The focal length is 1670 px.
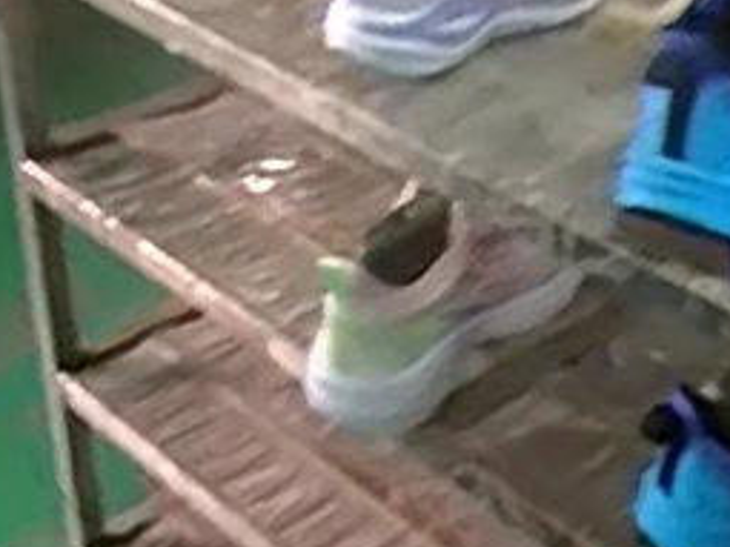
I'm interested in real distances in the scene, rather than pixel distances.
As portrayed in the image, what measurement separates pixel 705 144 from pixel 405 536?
0.536 meters

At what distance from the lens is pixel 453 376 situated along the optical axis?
3.686ft

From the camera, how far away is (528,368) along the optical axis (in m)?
1.106

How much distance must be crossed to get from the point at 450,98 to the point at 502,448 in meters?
0.228

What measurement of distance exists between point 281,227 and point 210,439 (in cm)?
25.9

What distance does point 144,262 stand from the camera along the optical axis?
125.7cm

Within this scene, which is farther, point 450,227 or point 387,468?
point 387,468

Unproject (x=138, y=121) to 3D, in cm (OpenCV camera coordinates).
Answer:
(-18.8, -12.8, 143.4)

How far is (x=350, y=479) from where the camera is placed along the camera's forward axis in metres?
1.343

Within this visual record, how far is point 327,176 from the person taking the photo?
134.1cm

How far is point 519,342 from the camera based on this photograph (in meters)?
1.169

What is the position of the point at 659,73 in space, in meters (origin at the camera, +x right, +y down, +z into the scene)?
(0.146, -0.099, 0.816)

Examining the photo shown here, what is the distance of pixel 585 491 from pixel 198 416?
50.1cm

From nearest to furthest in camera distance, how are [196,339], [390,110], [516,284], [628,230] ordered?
1. [628,230]
2. [390,110]
3. [516,284]
4. [196,339]

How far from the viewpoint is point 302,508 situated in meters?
1.327

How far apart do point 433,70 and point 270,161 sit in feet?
1.093

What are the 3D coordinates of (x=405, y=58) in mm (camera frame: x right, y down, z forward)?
(24, -130, 1015)

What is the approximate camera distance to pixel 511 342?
1156mm

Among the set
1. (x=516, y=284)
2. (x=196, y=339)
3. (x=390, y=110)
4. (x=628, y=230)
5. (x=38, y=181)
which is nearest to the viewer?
(x=628, y=230)

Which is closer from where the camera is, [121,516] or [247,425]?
[247,425]

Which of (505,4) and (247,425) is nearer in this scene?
(505,4)

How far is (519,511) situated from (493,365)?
133 millimetres

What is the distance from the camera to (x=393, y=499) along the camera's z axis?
1.332 m
